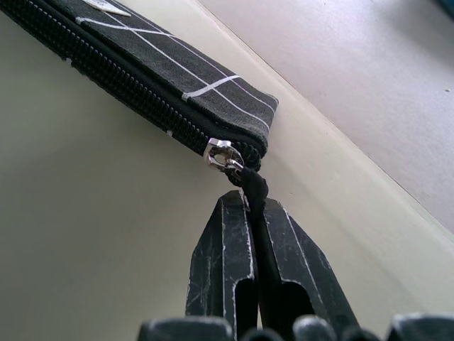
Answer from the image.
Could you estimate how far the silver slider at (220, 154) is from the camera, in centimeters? Roughly 9 centimeters.
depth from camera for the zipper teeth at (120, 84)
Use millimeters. It's roughly 87 millimeters from the lens.
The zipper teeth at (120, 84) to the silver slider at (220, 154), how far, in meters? Just about 0.04 meters.
